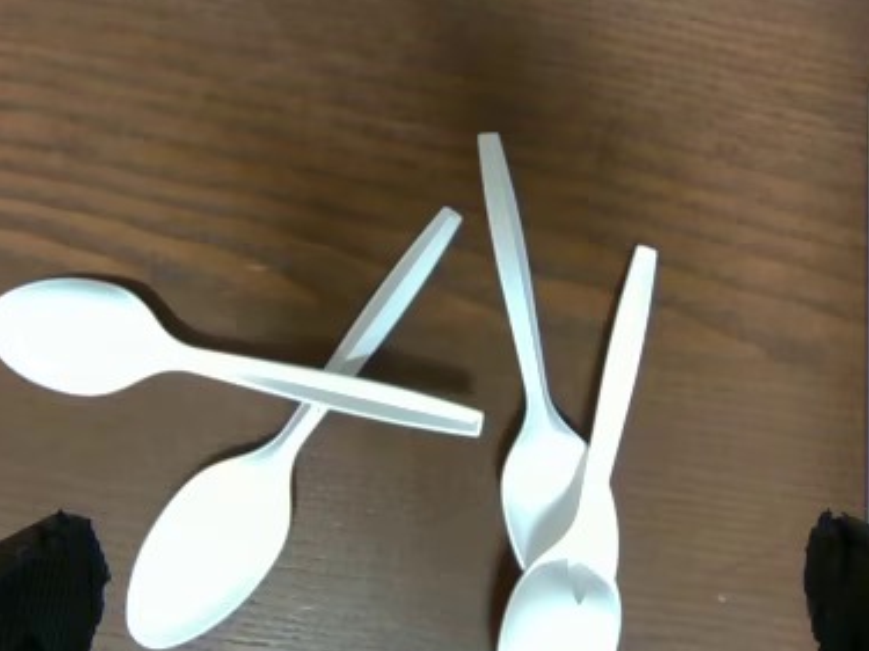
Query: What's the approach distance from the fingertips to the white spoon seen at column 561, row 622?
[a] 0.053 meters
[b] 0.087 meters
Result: b
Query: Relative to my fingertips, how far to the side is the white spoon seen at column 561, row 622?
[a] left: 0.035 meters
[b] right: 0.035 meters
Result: b
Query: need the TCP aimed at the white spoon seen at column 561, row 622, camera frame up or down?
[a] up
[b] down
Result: b
